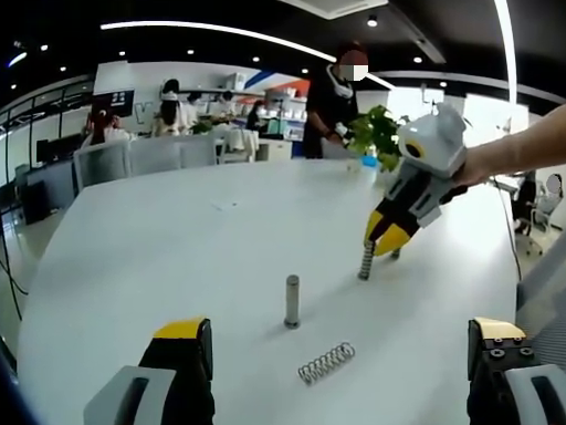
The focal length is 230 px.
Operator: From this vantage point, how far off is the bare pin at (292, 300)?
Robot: 20.3 cm
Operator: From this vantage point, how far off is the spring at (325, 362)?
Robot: 17.2 cm
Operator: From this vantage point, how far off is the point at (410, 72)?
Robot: 346.9 cm
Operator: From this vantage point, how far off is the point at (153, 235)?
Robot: 39.0 cm
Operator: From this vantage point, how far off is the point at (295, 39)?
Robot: 350.2 cm
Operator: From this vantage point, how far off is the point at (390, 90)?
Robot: 434.6 cm
